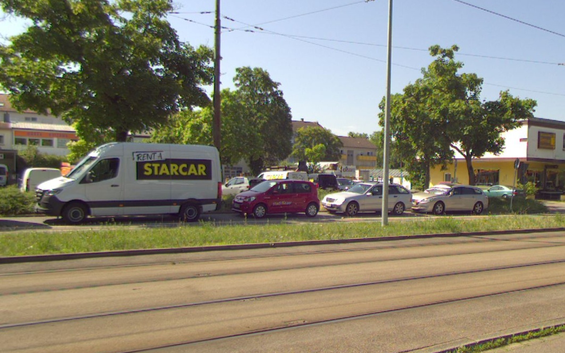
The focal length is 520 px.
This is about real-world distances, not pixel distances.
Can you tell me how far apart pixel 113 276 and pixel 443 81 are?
26.9 meters

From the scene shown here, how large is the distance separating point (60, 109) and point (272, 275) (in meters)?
14.4

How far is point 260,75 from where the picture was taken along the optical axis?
5921cm

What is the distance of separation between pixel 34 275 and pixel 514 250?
29.4 ft

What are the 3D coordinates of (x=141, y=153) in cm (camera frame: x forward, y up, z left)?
(1799, 71, 462)

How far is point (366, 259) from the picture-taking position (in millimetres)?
9245

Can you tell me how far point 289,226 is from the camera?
12565mm

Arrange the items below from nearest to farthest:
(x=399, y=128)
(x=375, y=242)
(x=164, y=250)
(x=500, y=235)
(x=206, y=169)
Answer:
(x=164, y=250) → (x=375, y=242) → (x=500, y=235) → (x=206, y=169) → (x=399, y=128)

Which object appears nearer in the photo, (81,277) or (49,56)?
(81,277)

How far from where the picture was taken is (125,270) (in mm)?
8137

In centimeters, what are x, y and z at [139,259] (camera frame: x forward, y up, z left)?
(915, -136, 239)

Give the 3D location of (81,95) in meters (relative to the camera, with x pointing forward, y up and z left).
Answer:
(19.95, 2.80, 7.22)

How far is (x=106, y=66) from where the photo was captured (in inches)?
746

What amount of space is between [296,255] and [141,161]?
986 cm

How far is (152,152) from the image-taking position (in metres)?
18.2

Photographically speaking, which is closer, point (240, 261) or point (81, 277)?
point (81, 277)

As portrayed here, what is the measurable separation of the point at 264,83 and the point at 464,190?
3898 cm

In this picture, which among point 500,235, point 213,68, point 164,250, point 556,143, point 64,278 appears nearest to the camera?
point 64,278

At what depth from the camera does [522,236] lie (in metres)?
13.2

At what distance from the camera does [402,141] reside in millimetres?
37540

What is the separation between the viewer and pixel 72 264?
864cm

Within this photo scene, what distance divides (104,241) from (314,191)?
41.4ft

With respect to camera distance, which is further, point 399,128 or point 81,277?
point 399,128
